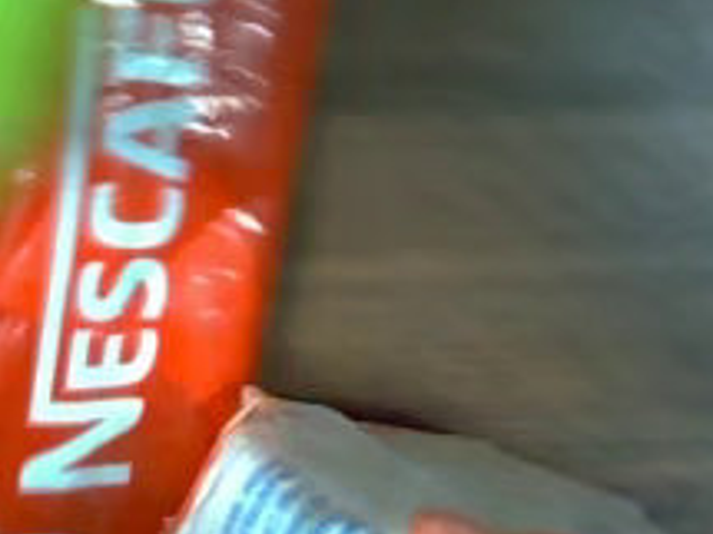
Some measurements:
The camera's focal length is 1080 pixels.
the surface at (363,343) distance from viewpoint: 0.11 m
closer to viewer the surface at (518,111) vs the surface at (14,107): the surface at (14,107)
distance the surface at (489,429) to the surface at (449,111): 0.03 m
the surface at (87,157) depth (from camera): 0.09 m
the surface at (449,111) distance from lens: 0.10 m
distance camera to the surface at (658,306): 0.11 m
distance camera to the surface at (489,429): 0.11 m
